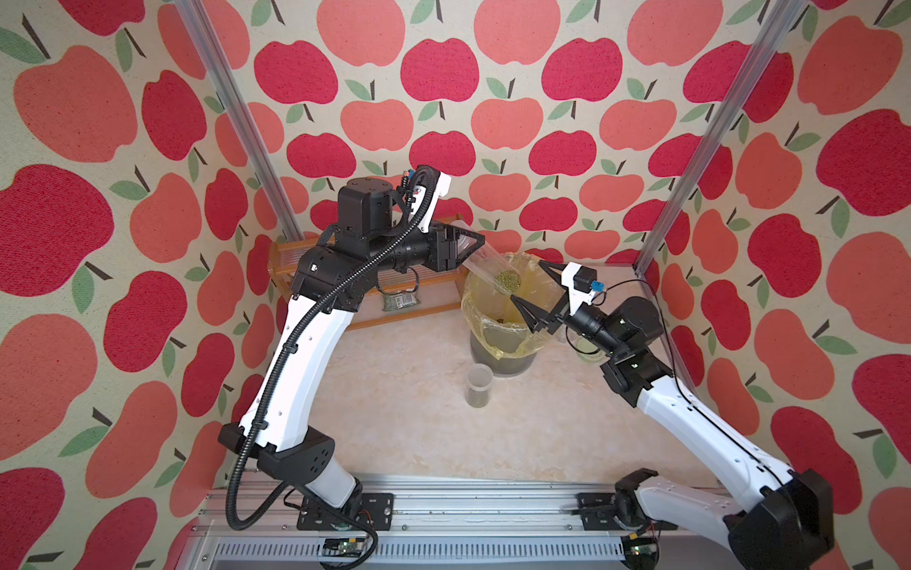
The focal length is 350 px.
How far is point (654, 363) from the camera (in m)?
0.567
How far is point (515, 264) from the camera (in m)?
0.888
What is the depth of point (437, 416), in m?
0.892
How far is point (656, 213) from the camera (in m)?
1.096
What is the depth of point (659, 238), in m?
1.148
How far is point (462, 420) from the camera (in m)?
0.886
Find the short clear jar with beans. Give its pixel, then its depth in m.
(479, 386), 0.822 m
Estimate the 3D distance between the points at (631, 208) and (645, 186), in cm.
8.1
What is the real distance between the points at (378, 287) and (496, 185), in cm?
66.4
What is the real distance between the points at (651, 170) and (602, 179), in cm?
13.6
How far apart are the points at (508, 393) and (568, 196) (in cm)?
61.8
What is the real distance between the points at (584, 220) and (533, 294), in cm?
44.0
